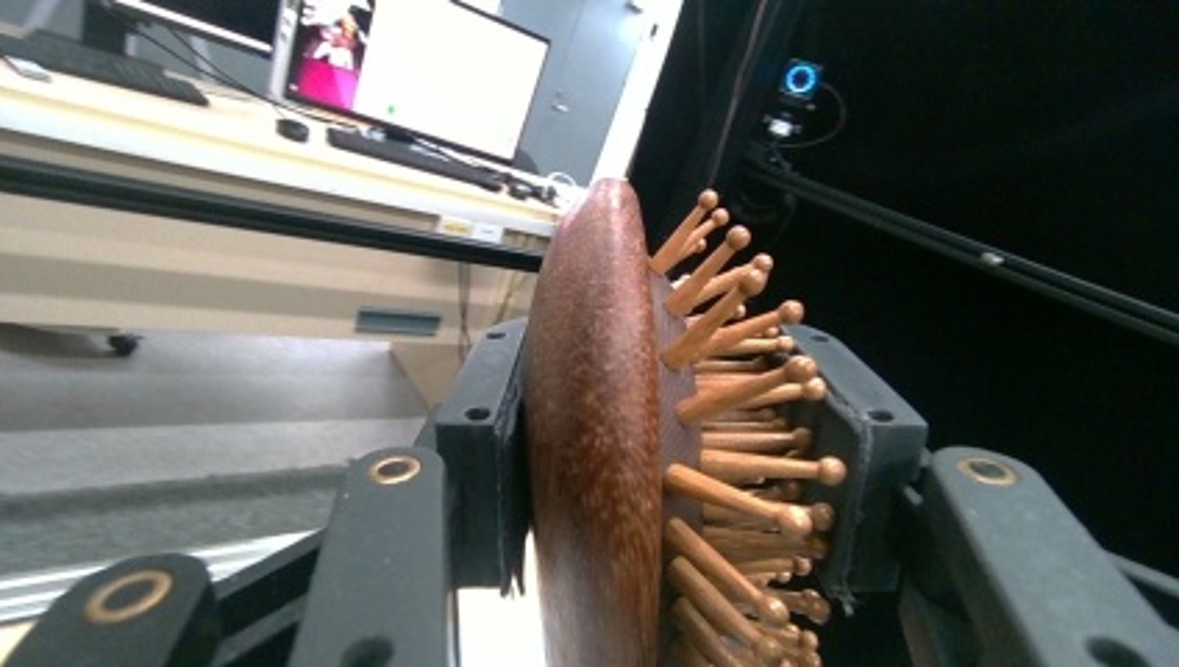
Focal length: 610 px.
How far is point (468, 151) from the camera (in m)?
1.701
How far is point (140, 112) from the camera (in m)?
1.054
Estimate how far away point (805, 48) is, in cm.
134.4
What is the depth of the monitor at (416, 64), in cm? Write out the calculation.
Physical span ≈ 61.9 cm
Opposite edges: (293, 28), (533, 99)
Span in pixels = √((533 - 293)² + (99 - 28)²) = 250 px
Distance = focal length × physical span / span in pixels = 610 × 61.9 / 250 = 151.0 cm
